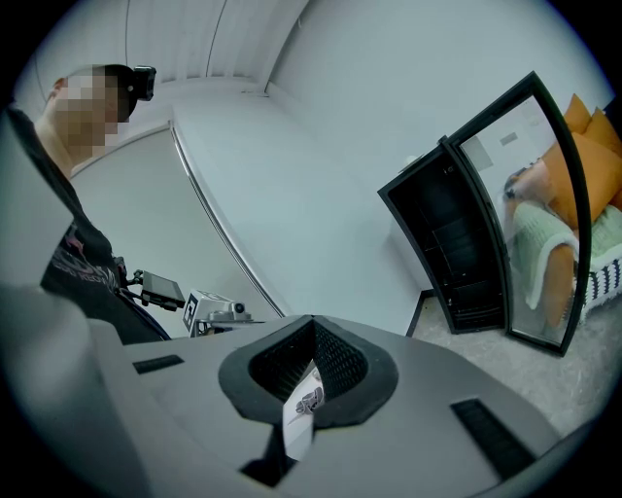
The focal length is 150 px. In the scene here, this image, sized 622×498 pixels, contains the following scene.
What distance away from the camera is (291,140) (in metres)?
1.088

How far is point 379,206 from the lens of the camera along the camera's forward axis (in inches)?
44.33

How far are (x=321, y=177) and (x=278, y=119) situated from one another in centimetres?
81.1

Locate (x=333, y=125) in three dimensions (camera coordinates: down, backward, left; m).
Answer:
(-1.022, -1.071, -0.192)

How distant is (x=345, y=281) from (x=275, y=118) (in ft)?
5.134

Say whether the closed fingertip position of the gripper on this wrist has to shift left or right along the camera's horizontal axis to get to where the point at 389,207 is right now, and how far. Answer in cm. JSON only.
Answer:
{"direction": "right", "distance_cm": 38.1}

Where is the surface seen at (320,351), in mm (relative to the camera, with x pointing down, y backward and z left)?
(77, -90, -6)

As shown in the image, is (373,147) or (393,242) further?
(393,242)

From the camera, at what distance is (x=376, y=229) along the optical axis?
110.9cm

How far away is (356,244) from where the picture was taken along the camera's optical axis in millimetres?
969

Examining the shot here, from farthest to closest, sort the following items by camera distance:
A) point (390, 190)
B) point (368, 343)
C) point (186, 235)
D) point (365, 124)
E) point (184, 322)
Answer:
point (365, 124) → point (186, 235) → point (390, 190) → point (184, 322) → point (368, 343)

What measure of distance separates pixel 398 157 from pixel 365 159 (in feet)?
0.855

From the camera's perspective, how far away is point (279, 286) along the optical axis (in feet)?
2.203

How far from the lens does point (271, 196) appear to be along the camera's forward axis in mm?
814

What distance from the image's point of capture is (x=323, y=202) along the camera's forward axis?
0.973 meters

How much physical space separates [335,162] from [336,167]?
63mm

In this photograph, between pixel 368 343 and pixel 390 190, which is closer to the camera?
pixel 368 343

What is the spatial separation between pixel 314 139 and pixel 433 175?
107.9 cm

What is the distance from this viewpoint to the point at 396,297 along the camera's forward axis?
968mm

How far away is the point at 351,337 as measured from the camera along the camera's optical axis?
7.2 centimetres

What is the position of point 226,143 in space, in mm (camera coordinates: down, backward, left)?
(-676, -798, 574)

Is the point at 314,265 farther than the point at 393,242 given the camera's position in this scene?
No

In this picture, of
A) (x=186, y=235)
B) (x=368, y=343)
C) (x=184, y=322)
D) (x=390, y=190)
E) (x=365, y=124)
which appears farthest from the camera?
(x=365, y=124)

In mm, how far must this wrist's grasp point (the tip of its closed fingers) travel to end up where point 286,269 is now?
624

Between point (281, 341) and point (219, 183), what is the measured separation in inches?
34.32

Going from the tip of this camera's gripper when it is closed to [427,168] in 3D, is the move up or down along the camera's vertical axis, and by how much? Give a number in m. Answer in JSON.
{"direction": "up", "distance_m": 0.366}

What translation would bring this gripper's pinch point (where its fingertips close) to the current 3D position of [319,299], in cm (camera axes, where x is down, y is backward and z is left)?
(23.9, -63.0, -4.6)
